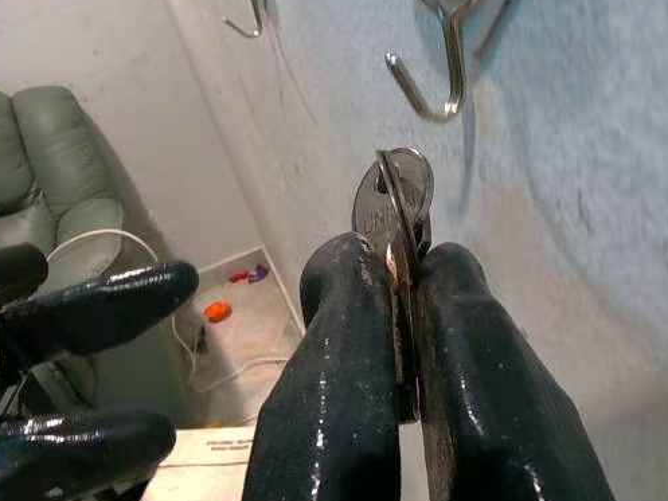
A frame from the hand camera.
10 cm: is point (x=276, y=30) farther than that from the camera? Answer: Yes.
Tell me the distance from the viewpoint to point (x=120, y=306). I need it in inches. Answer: Around 8.4 in.
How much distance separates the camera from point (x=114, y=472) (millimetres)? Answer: Around 154 mm.
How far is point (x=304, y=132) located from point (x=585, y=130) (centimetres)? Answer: Around 30.7 cm.
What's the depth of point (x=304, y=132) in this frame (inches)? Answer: Around 15.7 in.
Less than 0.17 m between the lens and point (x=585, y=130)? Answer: Yes.
